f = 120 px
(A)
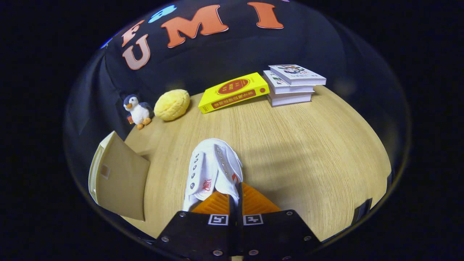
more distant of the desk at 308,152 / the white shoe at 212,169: the desk
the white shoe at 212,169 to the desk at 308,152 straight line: 207 millimeters
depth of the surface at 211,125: 367 millimeters
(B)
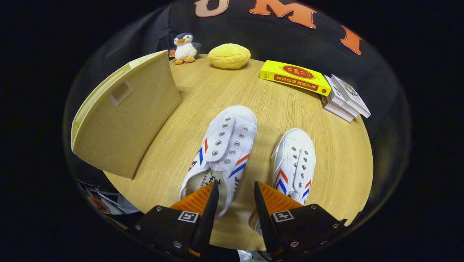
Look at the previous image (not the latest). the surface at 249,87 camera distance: 367 millimeters
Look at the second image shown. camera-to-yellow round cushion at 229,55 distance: 331 millimeters
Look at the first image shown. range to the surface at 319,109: 302 millimeters
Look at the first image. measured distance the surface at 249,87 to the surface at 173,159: 356 millimeters
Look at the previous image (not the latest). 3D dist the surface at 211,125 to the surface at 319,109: 353 millimeters
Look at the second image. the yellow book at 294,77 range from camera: 312 millimeters
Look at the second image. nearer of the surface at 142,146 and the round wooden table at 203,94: the surface at 142,146
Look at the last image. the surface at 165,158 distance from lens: 214 millimeters
